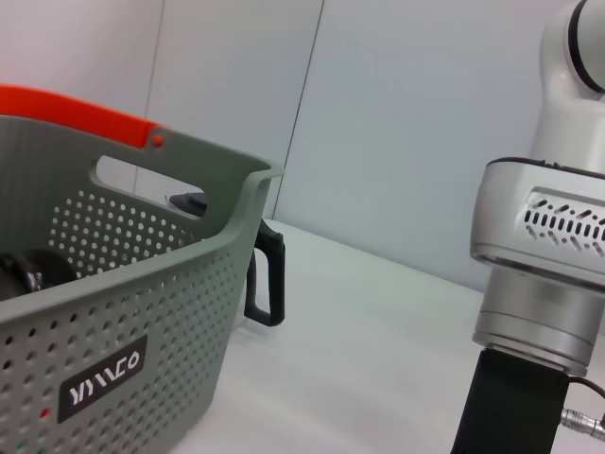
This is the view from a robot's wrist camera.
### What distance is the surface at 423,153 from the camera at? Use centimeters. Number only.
89.4

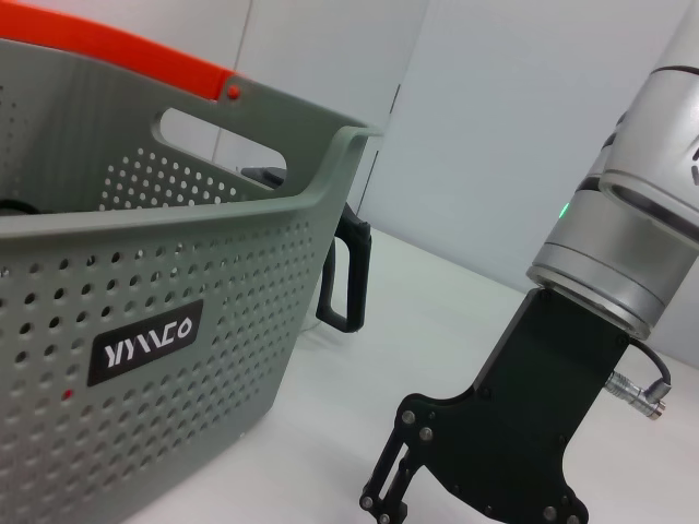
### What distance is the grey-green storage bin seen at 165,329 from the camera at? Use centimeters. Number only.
26.4

